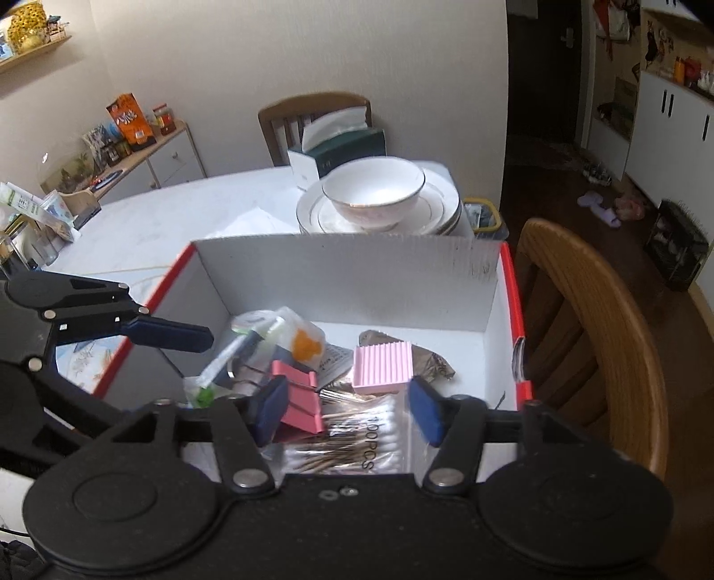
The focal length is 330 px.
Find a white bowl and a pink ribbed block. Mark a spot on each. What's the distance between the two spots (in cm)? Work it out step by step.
White bowl: pixel (373, 192), depth: about 38.9 cm
Pink ribbed block: pixel (383, 367), depth: about 23.6 cm
Offset in the image plane: about 18.2 cm
Depth offset = 38.9 - 23.6 = 15.3 cm
Total distance = sqrt(offset in the image plane^2 + depth offset^2) = sqrt(18.2^2 + 15.3^2) = 23.8 cm
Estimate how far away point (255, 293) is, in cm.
32.7
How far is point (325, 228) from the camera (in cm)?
39.1
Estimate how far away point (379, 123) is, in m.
1.119
